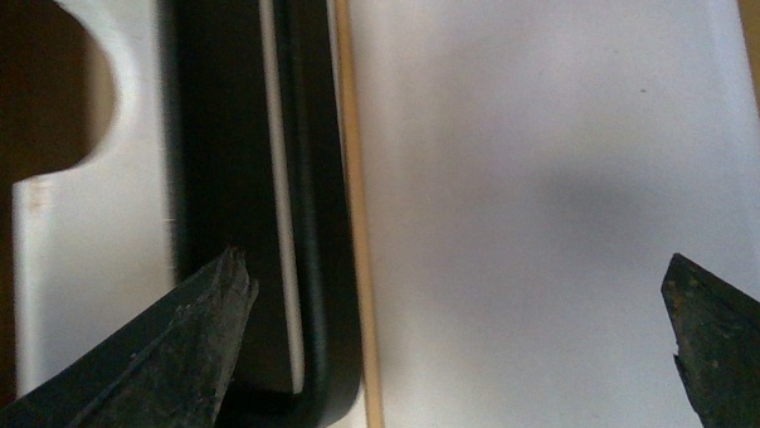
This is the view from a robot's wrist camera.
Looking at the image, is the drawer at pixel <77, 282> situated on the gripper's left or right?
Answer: Left.
